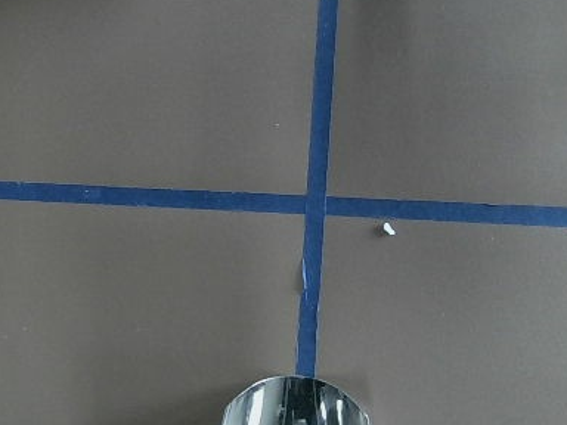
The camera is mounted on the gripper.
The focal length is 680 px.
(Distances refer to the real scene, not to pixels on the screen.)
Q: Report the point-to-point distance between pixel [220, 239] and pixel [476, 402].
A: about 15.5 centimetres
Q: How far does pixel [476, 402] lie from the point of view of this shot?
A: about 34.5 centimetres
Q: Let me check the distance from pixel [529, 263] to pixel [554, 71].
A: about 9.8 centimetres
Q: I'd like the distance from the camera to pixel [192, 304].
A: about 35.8 centimetres
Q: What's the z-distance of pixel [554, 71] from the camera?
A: about 35.7 centimetres
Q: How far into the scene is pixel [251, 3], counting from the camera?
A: about 37.0 centimetres
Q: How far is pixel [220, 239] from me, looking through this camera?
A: about 36.0 centimetres
